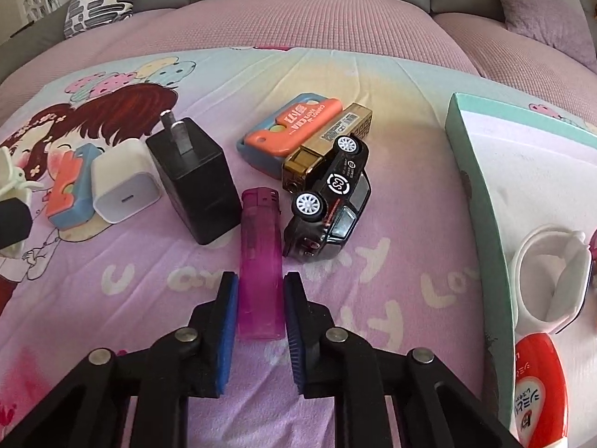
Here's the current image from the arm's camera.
Measured in 3D, the distance from the tray at (480, 203) to the pink lighter at (259, 263) is 11.3 cm.
The pink lighter is roughly 1.9 cm across.
The bed sheet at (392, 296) appears at a camera distance of 11.4 cm.
